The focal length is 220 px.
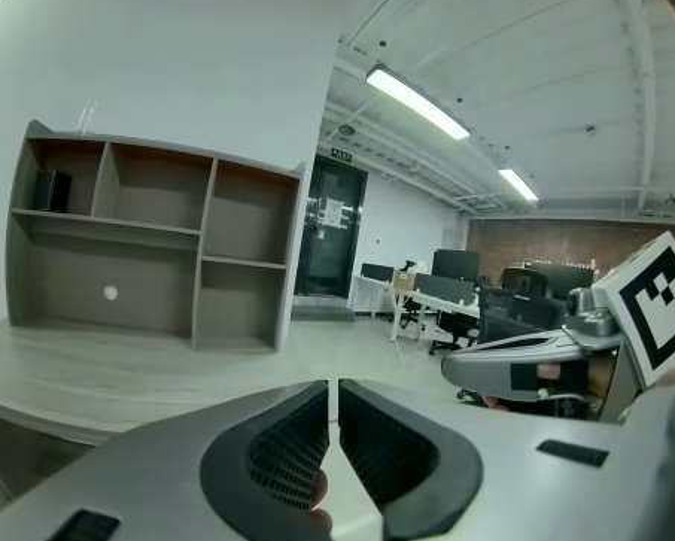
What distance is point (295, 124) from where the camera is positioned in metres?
0.734

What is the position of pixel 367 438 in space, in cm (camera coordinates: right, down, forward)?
(1.2, 6.9, 7.9)

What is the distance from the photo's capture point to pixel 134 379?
1.168ft

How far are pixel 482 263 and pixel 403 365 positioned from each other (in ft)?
13.444

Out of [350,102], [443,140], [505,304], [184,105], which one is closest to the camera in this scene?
[184,105]

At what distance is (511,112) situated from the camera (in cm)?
181.6

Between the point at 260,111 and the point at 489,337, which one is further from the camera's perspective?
the point at 489,337

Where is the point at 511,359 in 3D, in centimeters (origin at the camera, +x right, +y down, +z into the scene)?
(11.2, 5.7, 11.9)

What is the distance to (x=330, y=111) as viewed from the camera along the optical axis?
231.1 cm

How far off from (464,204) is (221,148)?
5.499 metres

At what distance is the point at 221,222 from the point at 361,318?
351.5 centimetres

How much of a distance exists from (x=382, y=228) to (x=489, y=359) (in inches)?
165.90

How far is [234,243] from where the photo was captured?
27.00 inches

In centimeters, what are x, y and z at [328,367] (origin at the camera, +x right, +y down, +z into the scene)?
(-8.1, 89.8, 198.3)

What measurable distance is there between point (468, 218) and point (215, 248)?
19.934 ft

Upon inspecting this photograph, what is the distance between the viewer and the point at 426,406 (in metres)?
0.069

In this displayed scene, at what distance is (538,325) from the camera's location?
1050mm

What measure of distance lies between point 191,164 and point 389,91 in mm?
1702

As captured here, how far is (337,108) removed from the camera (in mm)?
2247

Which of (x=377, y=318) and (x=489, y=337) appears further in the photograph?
(x=377, y=318)

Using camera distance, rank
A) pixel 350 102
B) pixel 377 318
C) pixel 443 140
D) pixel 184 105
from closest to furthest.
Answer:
pixel 184 105 → pixel 350 102 → pixel 443 140 → pixel 377 318

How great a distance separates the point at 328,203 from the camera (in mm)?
3736

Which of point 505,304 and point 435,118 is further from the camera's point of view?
point 435,118
